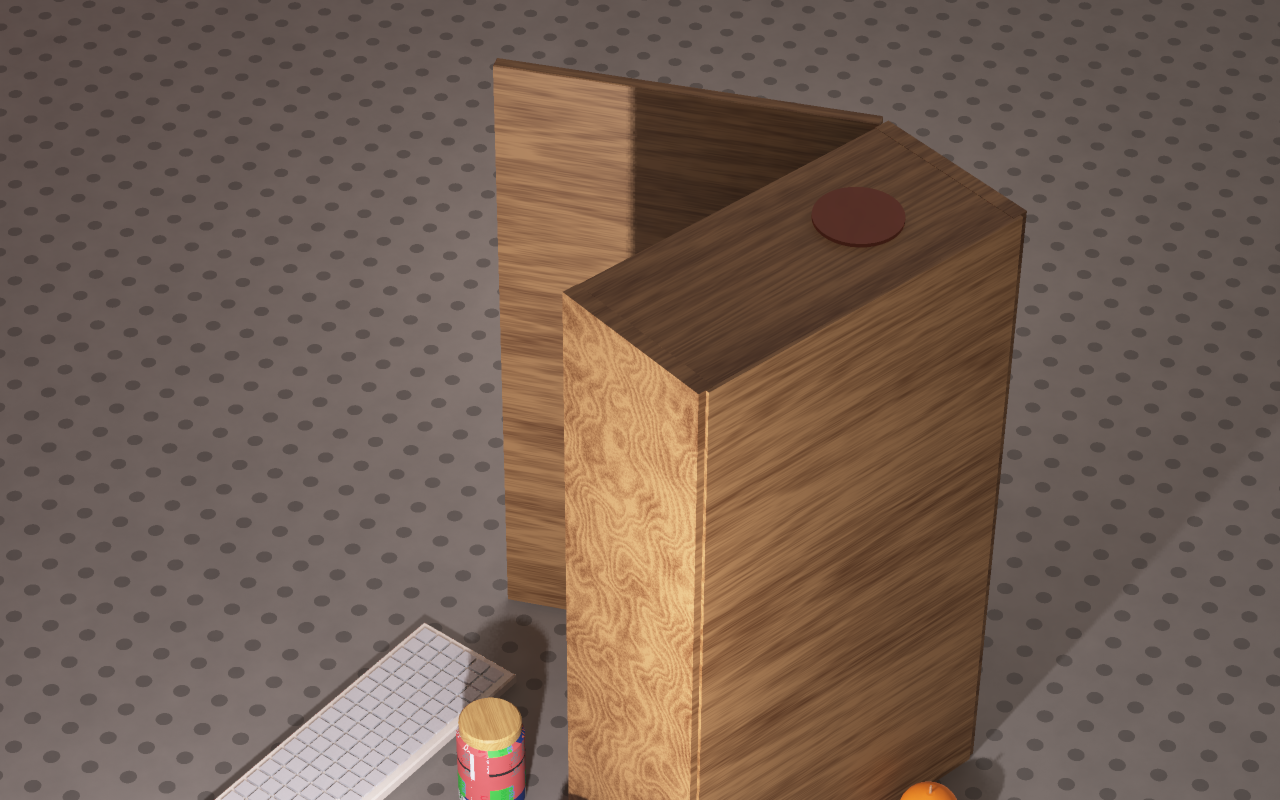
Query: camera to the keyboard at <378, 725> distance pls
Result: 3.59 metres
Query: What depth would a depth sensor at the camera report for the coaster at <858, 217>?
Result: 3.10 metres
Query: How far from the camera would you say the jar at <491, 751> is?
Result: 3.45 metres
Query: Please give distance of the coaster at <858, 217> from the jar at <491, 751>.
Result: 0.72 metres
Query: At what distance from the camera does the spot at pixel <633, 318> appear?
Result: 3.00 metres
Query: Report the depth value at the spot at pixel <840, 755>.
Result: 3.39 metres
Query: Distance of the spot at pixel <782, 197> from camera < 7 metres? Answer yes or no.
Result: yes
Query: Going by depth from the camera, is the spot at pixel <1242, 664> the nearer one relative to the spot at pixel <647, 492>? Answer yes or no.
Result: no
